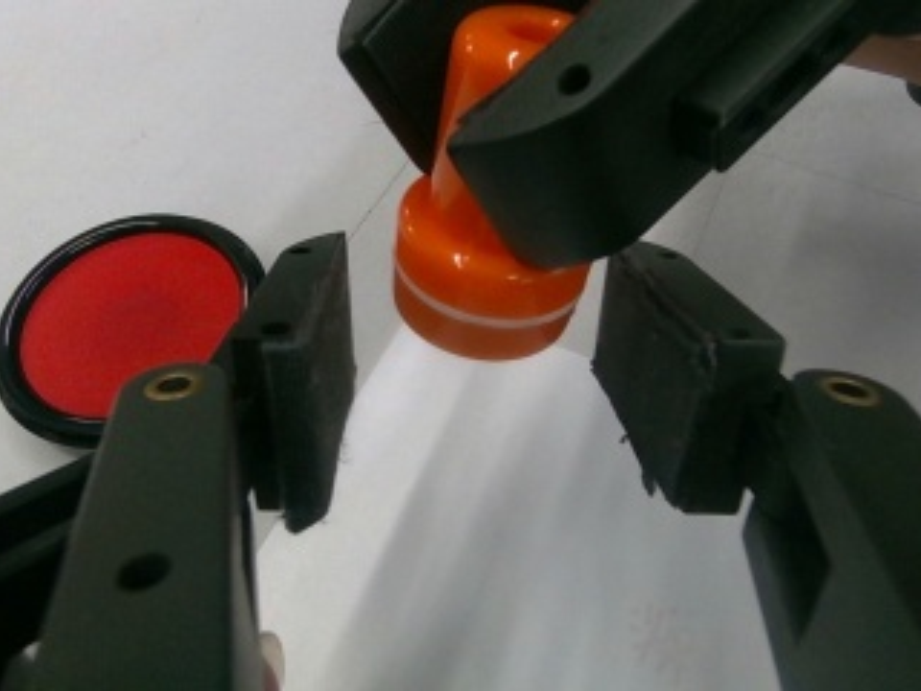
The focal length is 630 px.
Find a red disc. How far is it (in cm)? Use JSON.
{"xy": [136, 309], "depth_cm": 15.9}
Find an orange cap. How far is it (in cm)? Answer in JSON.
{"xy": [487, 306], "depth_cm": 8.4}
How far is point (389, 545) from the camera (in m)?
0.14
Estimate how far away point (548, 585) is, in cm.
13.5
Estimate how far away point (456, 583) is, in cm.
13.5
